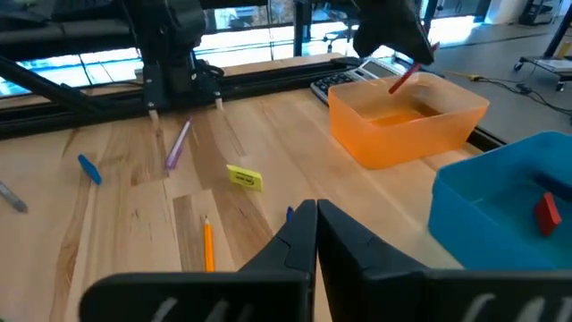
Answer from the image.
Q1. Point to an orange pencil, then give the depth in centimetres.
A1. x=207, y=243, 26.9 cm

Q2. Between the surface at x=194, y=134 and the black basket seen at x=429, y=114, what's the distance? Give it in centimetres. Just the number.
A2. Not in view.

